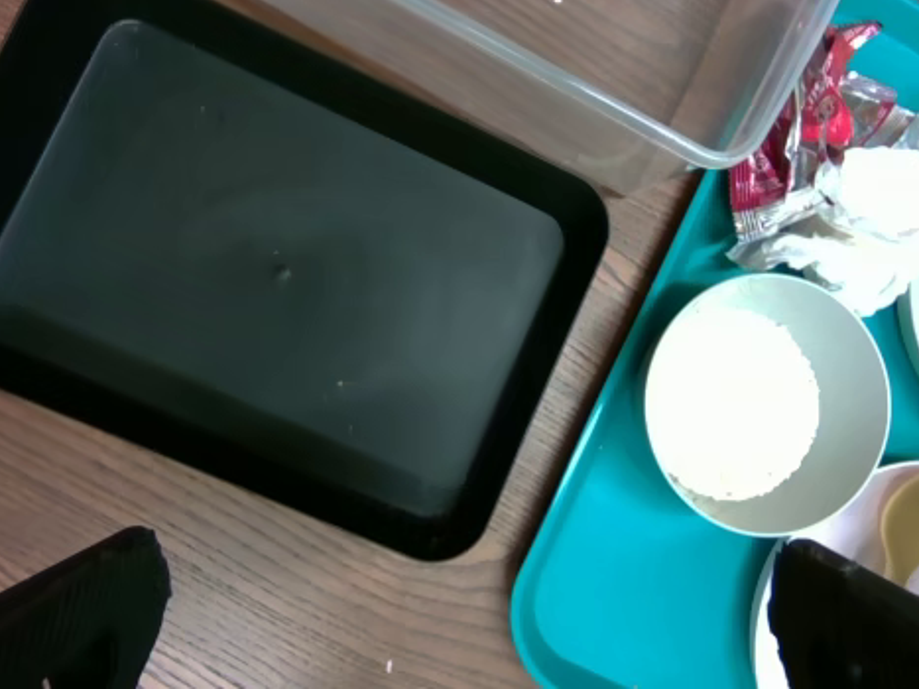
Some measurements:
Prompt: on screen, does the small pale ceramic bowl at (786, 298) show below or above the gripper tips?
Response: In the photo, the small pale ceramic bowl at (786, 298) is above the gripper tips.

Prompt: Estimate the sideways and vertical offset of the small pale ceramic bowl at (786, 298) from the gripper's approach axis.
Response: It's 15.3 cm right and 4.7 cm down in the gripper's frame.

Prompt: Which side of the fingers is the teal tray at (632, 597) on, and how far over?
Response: Roughly 8.4 cm right for the teal tray.

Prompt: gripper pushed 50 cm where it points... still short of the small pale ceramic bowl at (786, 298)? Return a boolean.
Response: False

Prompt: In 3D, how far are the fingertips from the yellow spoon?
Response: The yellow spoon is 34.7 cm away.

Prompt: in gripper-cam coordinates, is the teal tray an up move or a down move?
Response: Shift down, then it points at the teal tray.

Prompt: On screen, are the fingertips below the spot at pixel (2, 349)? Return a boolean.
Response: True.

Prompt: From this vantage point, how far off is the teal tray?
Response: Around 32.8 cm.

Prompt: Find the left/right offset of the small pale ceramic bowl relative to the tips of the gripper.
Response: Just about 15.3 cm right.

